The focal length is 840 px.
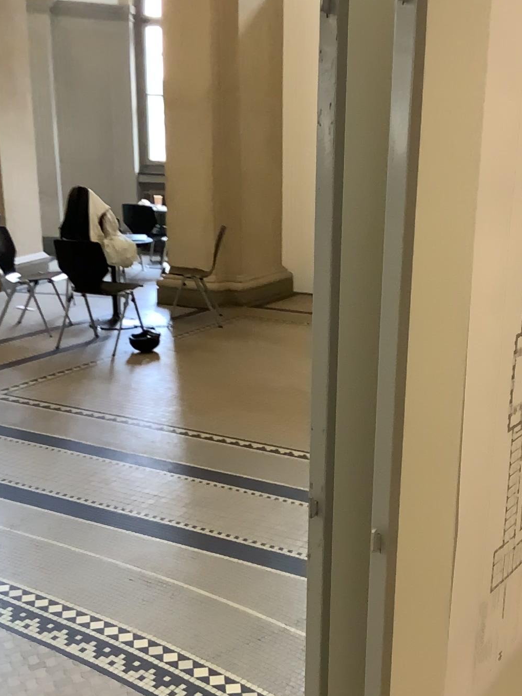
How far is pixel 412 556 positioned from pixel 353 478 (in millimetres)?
139

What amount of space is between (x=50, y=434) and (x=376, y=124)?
3712 millimetres

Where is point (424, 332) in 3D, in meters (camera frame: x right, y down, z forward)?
(0.19, -0.02, 0.96)

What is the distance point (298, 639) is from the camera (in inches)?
102

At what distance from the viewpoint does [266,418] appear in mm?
4660

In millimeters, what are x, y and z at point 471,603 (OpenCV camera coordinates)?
(320, 390, 1247)

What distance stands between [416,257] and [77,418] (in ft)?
13.1

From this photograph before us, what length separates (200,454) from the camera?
13.7ft

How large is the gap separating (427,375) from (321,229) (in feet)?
0.70

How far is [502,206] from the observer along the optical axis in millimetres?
1098

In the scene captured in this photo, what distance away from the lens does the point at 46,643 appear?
8.49 ft

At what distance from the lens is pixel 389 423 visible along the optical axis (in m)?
0.94

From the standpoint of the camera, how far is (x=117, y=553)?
10.4ft

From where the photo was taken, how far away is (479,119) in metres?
1.00

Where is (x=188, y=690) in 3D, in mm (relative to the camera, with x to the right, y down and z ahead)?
(-207, 969, 2346)

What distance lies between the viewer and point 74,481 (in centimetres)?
385

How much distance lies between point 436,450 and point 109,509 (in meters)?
2.70
